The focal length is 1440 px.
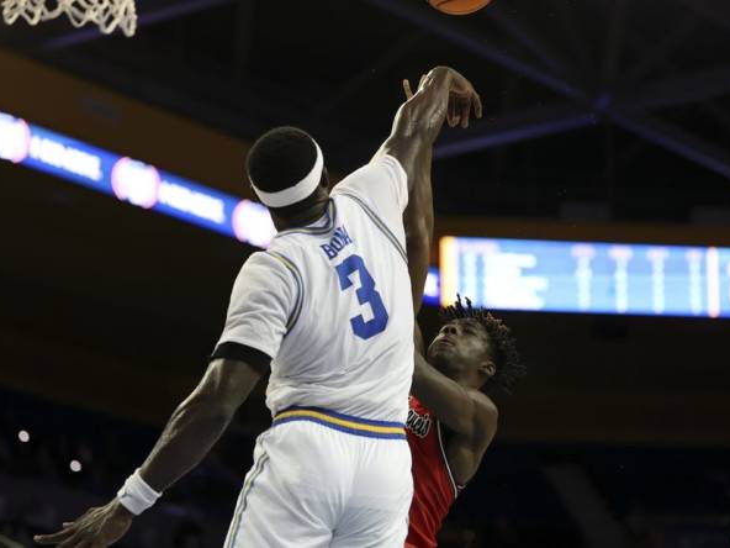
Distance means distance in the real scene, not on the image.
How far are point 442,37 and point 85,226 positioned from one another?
551cm

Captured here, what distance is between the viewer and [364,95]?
1992cm

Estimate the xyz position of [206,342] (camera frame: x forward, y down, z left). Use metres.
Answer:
(18.17, 0.87, 2.00)

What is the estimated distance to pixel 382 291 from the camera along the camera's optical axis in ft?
13.6

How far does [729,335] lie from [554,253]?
2481 millimetres

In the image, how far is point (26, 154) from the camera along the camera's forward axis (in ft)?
43.3

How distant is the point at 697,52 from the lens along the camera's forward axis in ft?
59.2

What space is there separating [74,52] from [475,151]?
283 inches

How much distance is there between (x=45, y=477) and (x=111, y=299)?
7.20 ft

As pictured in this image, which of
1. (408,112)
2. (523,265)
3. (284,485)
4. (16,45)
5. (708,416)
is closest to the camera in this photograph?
(284,485)

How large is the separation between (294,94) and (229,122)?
253 centimetres

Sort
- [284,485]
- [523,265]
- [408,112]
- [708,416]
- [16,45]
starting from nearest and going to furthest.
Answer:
[284,485] < [408,112] < [16,45] < [523,265] < [708,416]

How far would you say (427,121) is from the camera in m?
4.90

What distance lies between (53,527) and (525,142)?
350 inches

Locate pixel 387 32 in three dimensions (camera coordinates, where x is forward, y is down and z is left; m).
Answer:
(18.13, -3.04, -0.29)

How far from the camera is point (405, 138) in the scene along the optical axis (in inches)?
191

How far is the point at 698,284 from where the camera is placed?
54.0 ft

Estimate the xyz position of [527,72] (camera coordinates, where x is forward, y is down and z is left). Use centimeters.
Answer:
(1622, -228, -183)

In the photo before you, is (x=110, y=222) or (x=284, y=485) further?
(x=110, y=222)

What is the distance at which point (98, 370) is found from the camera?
19.1m

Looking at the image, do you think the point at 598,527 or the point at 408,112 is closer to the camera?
the point at 408,112

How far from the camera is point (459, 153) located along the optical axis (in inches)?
756

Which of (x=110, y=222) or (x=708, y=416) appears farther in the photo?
(x=708, y=416)
